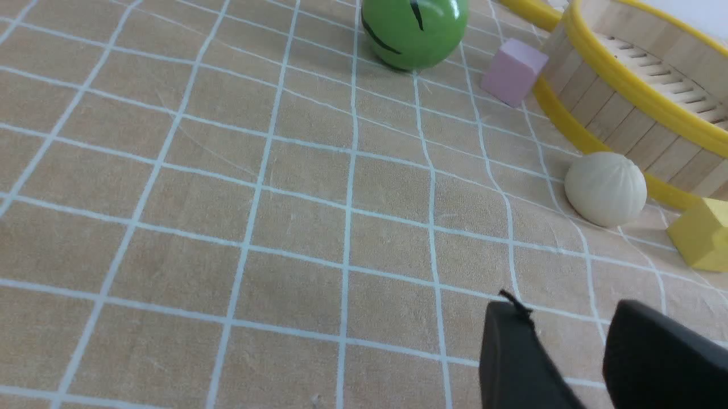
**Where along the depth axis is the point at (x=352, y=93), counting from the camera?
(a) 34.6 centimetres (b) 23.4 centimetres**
(a)

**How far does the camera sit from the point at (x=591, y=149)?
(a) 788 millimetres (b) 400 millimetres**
(b)

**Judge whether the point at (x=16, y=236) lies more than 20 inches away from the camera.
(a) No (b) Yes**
(a)

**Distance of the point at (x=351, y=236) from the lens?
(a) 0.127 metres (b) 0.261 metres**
(b)

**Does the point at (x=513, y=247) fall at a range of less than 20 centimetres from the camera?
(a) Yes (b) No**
(b)

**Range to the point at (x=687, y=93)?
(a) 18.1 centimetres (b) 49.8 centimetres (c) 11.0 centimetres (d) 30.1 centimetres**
(b)

